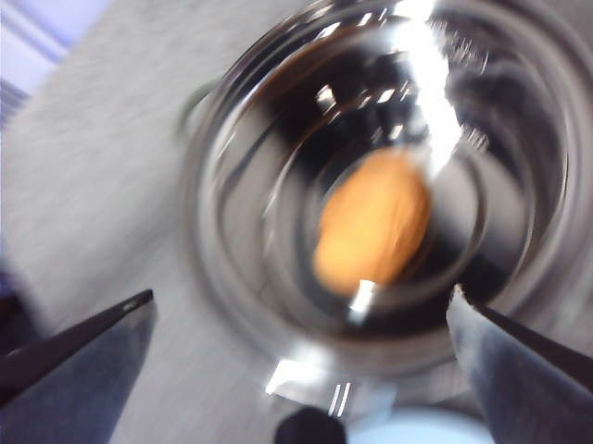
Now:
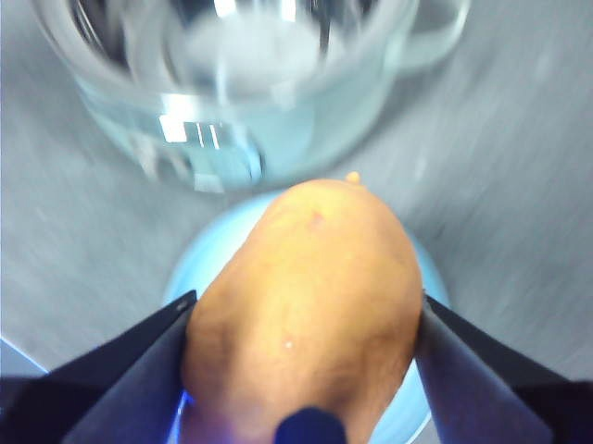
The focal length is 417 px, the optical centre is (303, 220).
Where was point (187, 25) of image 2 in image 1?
[326, 190]
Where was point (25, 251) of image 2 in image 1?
[173, 396]
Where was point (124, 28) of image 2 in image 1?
[263, 212]
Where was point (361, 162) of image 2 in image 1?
hidden
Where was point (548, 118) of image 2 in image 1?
out of view
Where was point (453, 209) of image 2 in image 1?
out of view
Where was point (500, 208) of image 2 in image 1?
out of view
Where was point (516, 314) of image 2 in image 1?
out of view
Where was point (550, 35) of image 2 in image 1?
out of view
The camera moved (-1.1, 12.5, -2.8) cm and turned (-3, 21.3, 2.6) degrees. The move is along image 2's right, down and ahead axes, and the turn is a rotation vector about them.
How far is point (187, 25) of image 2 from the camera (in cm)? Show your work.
In image 1: (326, 190)
Lens distortion: small
Corrected for the turn = (326, 190) rotated by (3, -21.3, -2.6) degrees = (164, 168)
Shift in y = 168 - 25 = 143 px
Pixels from centre = 168 - 220 = -52 px
Depth = (focal length * move down - pixels from centre * move ahead) / shift = (417 * 12.5 - (-52) * (-2.8)) / 143 = (5212.5 - 145.6) / 143 = 5066.9 / 143 = 35.4 cm
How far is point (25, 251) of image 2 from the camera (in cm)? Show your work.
In image 1: (173, 396)
Lens distortion: small
Corrected for the turn = (173, 396) rotated by (3, -21.3, -2.6) degrees = (-14, 416)
Shift in y = 416 - 251 = 165 px
Pixels from centre = 416 - 220 = 196 px
Depth = (focal length * move down - pixels from centre * move ahead) / shift = (417 * 12.5 - 196 * (-2.8)) / 165 = (5212.5 - (-548.8)) / 165 = 5761.3 / 165 = 34.9 cm
